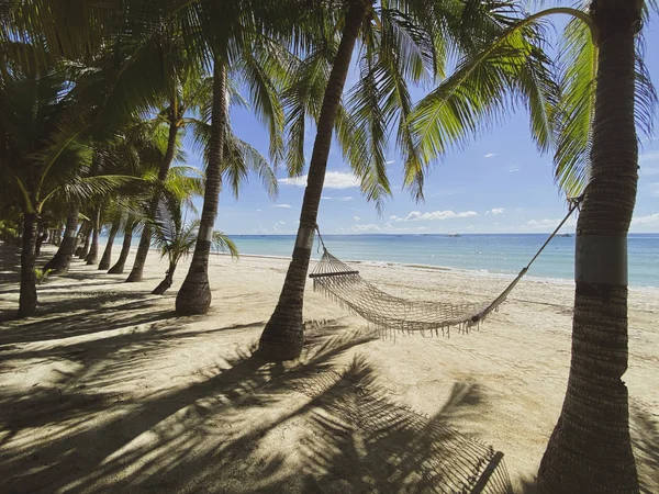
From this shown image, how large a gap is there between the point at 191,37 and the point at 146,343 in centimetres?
279

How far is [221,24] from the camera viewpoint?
2.53 m

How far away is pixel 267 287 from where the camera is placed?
26.1 ft

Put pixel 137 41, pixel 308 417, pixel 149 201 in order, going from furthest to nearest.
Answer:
pixel 149 201
pixel 137 41
pixel 308 417

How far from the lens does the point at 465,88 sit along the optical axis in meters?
2.95

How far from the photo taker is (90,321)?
407 cm

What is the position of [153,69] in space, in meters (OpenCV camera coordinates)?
(-1.47, -1.48, 2.74)

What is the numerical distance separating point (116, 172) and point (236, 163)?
8.00 feet

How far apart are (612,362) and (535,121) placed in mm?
2848

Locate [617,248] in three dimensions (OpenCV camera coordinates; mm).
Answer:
(1203, 7, 1371)

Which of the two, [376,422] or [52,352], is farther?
[52,352]

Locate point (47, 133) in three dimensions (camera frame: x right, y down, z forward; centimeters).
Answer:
(-326, -132, 380)

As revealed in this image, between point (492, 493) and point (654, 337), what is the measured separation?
4.73 metres

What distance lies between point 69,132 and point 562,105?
484 cm

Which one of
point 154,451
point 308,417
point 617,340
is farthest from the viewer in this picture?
point 308,417

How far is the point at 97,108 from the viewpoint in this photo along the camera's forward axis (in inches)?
112

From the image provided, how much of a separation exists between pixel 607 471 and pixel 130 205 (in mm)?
6556

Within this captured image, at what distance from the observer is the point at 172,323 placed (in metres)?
4.07

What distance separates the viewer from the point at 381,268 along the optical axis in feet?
52.0

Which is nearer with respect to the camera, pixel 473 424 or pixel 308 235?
pixel 473 424

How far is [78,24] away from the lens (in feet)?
6.28

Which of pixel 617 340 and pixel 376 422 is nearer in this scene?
pixel 617 340

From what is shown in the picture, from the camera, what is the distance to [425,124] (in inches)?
127
